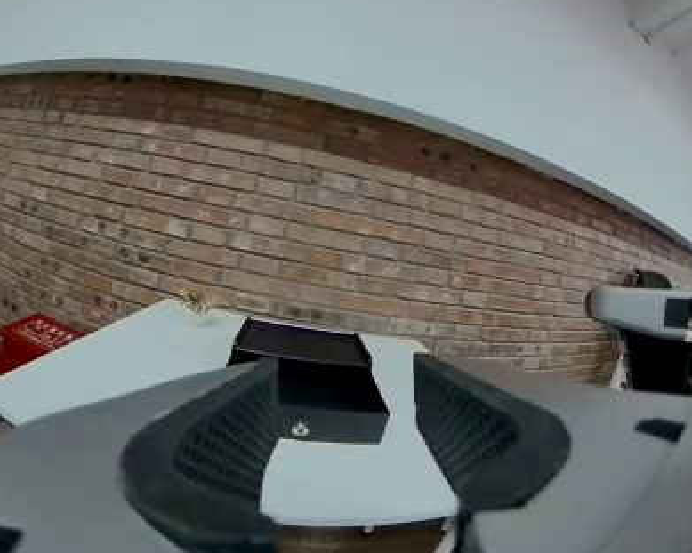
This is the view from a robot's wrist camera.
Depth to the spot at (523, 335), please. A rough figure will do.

949 mm

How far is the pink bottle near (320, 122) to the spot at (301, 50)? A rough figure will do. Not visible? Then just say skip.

skip

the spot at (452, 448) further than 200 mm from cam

no

